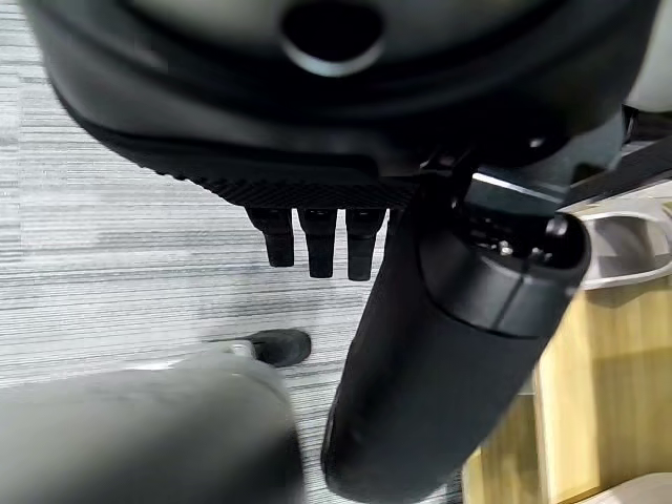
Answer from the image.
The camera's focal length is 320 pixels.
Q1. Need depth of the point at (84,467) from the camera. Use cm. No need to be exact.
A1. 9 centimeters

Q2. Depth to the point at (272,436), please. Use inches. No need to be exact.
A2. 6 inches

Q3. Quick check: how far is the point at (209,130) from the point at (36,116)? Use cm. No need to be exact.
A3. 70 centimeters

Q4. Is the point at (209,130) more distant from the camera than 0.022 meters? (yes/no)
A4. yes

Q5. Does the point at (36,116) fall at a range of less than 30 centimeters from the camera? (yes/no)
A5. no

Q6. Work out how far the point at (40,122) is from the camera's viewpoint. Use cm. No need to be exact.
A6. 51 centimeters

